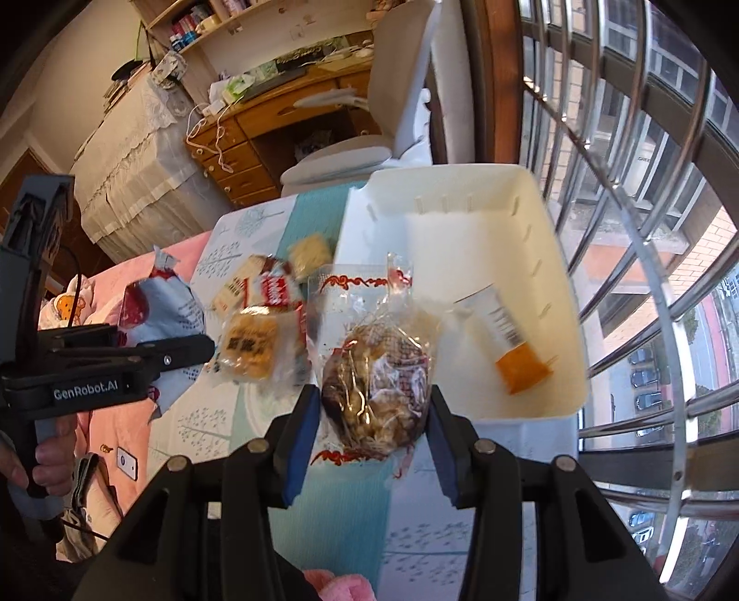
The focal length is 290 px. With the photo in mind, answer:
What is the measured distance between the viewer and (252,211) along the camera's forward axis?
1.803 feet

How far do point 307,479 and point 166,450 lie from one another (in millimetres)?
285

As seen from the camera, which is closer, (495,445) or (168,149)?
(495,445)

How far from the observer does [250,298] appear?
335 mm

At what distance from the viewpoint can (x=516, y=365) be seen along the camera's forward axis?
0.269m

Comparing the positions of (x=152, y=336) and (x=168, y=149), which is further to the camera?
(x=168, y=149)

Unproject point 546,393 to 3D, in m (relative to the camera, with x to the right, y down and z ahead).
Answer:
(0.189, 0.081, 0.256)

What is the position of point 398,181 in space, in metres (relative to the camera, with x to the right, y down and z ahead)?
(0.040, -0.193, 0.364)

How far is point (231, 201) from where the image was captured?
58.95 inches

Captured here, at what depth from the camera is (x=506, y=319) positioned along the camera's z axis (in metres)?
0.293

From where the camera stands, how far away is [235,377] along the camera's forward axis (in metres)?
0.305

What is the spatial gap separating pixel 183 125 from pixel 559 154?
166.2 cm

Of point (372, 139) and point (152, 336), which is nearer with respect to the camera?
point (152, 336)

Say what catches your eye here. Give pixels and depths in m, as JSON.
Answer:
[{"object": "orange-tipped stick packet", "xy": [508, 342], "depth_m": 0.280}, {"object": "wooden desk", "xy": [259, 139], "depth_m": 1.090}, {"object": "bin", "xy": [545, 241], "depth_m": 0.273}]

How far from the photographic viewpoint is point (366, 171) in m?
0.529

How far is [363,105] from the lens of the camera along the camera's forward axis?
821mm

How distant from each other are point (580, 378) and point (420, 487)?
0.632 feet

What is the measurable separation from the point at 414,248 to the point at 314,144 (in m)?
1.432
